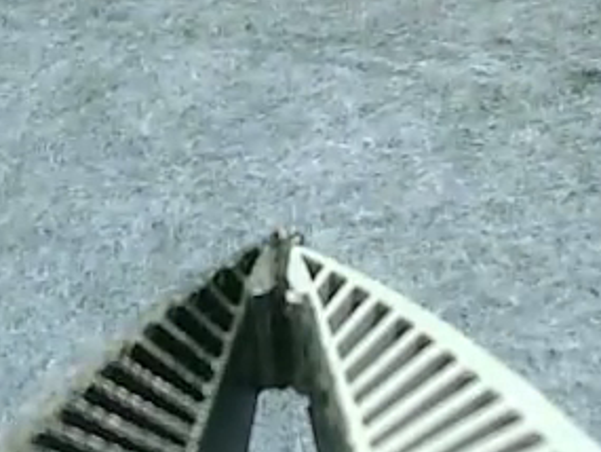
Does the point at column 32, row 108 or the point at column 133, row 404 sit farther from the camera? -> the point at column 32, row 108
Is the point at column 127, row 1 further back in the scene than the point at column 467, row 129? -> yes
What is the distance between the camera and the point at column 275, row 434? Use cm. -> 20.0 centimetres
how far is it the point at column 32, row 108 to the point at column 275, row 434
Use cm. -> 11.9 centimetres
